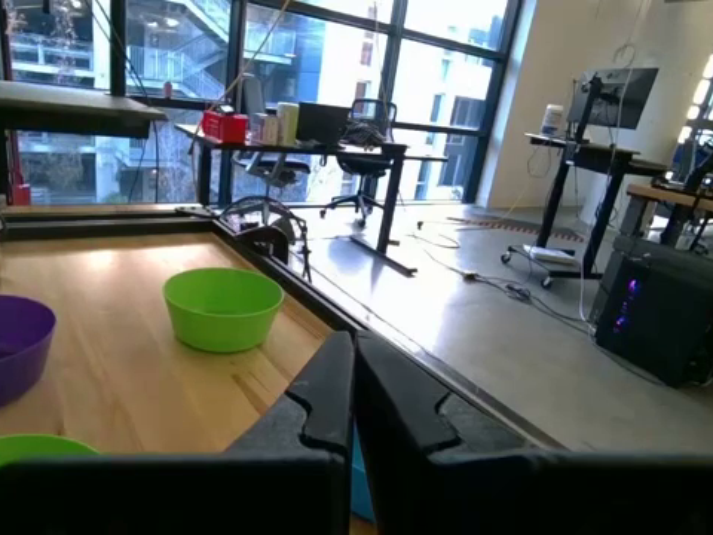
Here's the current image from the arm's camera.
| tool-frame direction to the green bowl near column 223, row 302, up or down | Down |
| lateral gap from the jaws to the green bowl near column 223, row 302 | Left 11 cm |
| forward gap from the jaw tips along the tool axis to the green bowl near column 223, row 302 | 38 cm |
